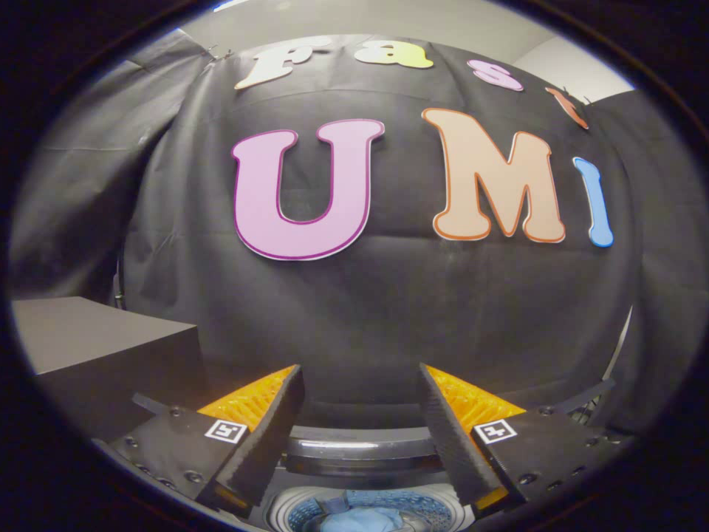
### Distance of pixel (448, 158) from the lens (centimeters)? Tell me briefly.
The estimated depth of pixel (448, 158) from the camera is 36.8 centimeters.

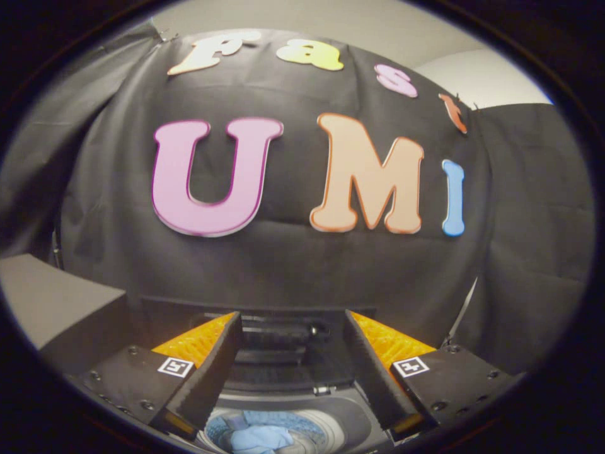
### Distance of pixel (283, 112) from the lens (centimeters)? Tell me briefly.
The estimated depth of pixel (283, 112) from the camera is 45.1 centimeters.

